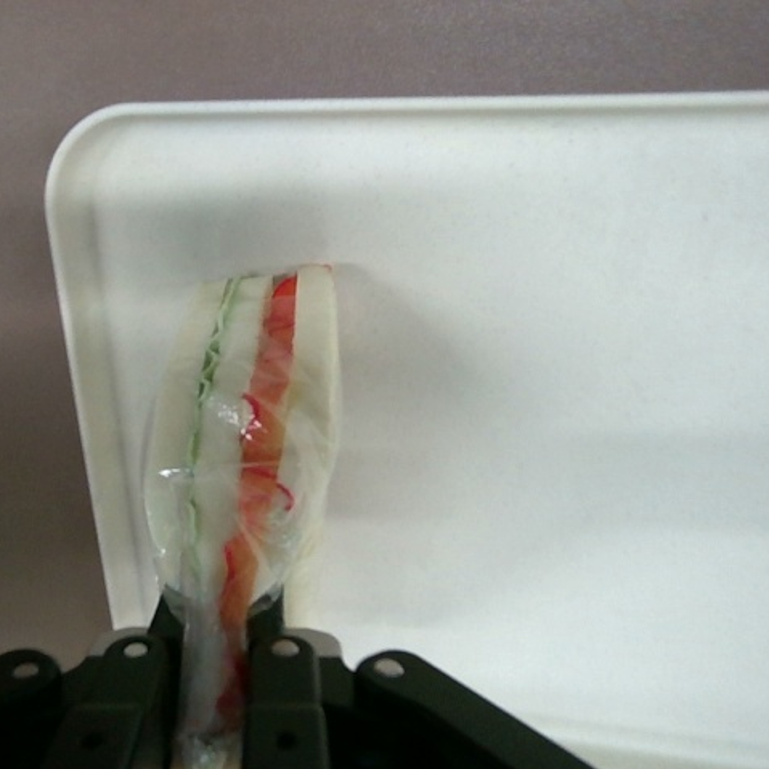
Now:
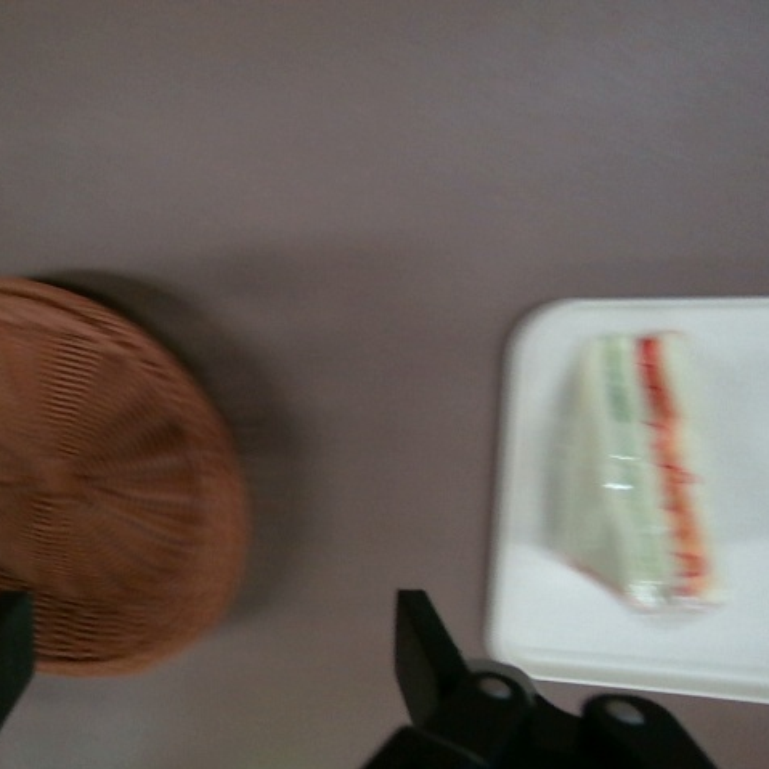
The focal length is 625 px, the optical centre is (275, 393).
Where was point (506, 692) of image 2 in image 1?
on the gripper
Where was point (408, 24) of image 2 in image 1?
out of view
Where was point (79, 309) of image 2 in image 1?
out of view
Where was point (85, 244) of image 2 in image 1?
out of view
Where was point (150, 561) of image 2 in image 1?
out of view
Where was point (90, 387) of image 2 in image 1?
out of view
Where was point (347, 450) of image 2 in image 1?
out of view
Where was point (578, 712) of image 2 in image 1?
on the gripper
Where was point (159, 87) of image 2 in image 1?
out of view
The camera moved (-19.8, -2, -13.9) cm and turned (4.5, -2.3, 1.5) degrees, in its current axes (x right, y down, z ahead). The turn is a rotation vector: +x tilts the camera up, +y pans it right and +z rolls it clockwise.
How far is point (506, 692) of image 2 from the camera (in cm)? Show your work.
Same point in image 1: it moves with the camera, so can't triangulate
Depth ≈ 10.8 cm
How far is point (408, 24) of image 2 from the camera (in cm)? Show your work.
Same point in image 1: out of view, so can't triangulate
Depth ≈ 32.7 cm
